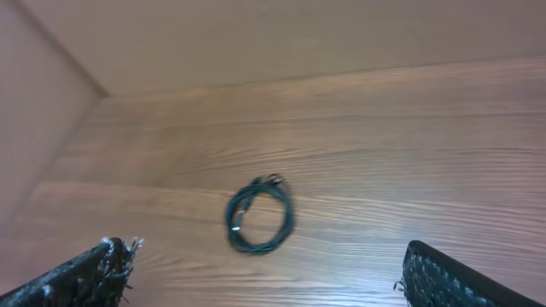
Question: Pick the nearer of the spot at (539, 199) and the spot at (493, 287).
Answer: the spot at (493, 287)

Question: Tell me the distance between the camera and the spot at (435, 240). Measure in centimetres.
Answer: about 46.2 cm

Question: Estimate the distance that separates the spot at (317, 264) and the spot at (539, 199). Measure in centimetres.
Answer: about 38.1 cm

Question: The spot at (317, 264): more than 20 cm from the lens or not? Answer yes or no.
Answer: yes

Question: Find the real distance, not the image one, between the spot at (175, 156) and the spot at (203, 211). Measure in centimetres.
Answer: about 21.4 cm

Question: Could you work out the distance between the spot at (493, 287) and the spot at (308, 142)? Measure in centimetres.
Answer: about 60.2 cm

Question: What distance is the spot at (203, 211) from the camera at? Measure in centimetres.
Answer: about 63.7 cm

